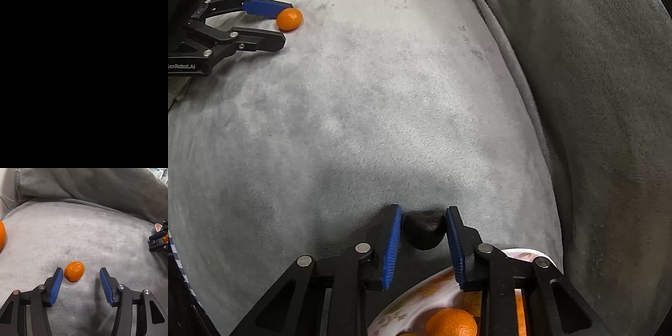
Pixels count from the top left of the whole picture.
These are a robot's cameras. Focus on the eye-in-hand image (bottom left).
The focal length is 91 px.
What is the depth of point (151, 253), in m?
0.178
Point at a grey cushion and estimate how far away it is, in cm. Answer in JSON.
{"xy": [83, 231], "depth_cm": 17.8}
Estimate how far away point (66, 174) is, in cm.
18.4
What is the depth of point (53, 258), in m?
0.131
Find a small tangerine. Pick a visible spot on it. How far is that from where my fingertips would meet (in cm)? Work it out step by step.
Where the fingertips would meet: pixel (81, 269), depth ≈ 13.1 cm
Small tangerine: pixel (74, 271), depth ≈ 11.1 cm
Ahead = object depth - fingertip depth = 11.1 - 13.1 = -2.0 cm
Right of the fingertips ≈ -0.8 cm
Down from the fingertips ≈ -0.3 cm
Total distance = √(ahead² + right² + down²) = √((-2.0)² + (-0.8)² + (-0.3)²) = 2.2 cm
